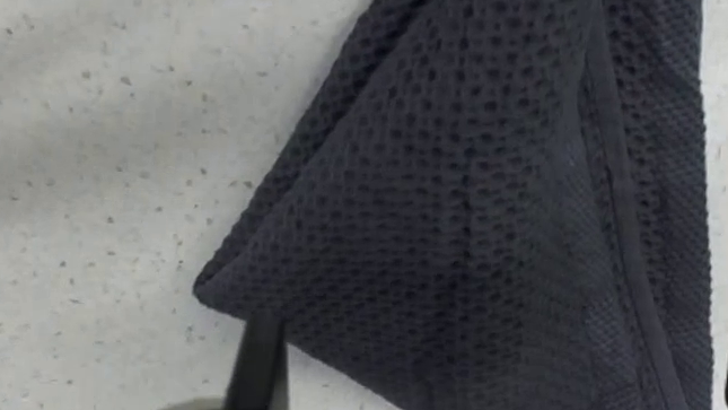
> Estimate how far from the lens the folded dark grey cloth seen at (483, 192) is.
Around 249 mm.
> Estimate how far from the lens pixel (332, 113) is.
Around 259 mm.
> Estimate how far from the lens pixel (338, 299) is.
Around 270 mm.
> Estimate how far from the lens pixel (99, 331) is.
Around 306 mm.
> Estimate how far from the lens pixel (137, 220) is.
Around 286 mm.
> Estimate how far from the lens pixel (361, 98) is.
Around 253 mm.
